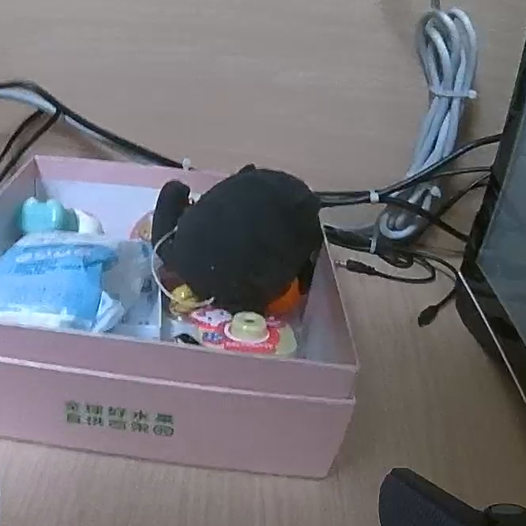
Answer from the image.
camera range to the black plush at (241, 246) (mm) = 300
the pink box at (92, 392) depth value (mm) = 237
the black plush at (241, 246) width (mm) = 88
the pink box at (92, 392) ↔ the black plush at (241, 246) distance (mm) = 113
